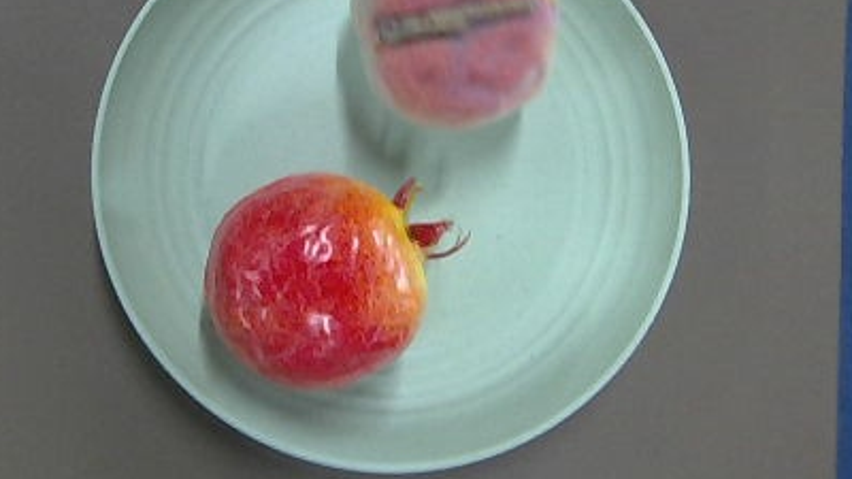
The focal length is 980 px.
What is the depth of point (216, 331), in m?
0.387
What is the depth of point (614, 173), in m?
0.400
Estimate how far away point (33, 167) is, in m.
0.404
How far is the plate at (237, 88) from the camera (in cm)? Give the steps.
Real size ≈ 23.3 cm
Opposite edges: (92, 176), (689, 176)
Size in pixels = 689 - 92 = 597 px
Distance from the camera = focal length · real size / size in pixels = 980 · 23.3 / 597 = 38.2 cm
